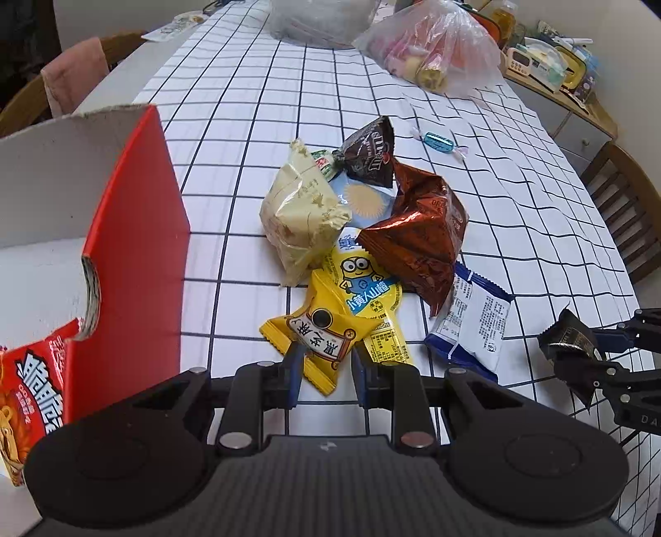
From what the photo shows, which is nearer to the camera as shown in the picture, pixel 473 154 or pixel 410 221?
pixel 410 221

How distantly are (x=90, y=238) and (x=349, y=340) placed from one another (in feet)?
0.428

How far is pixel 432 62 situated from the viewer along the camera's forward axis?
365 mm

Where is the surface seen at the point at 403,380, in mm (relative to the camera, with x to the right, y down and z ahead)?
(25, 35, 96)

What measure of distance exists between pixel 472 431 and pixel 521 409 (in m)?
0.017

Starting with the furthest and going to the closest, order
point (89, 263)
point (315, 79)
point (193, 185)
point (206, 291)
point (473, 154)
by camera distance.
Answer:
point (315, 79)
point (473, 154)
point (193, 185)
point (206, 291)
point (89, 263)

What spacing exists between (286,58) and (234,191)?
305mm

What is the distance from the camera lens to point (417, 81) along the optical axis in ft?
1.292

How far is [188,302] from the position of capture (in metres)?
0.189

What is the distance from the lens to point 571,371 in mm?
165

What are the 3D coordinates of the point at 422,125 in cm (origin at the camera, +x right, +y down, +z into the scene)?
(11.5, -18.0, 32.9)

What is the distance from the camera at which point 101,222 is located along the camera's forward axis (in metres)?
0.086

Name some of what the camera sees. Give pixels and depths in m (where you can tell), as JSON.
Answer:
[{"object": "red snack bag", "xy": [31, 388]}, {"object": "open red cardboard box", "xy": [136, 231], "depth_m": 0.117}, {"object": "small yellow crinkle-edged snack packet", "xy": [320, 345], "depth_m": 0.161}, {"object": "checked desk", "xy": [248, 124], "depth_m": 0.288}]

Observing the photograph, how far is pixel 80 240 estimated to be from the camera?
191 millimetres

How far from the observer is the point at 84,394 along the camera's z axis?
66 mm

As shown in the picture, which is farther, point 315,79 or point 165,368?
point 315,79

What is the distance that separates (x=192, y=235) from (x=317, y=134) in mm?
166

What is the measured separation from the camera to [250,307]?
19.5cm
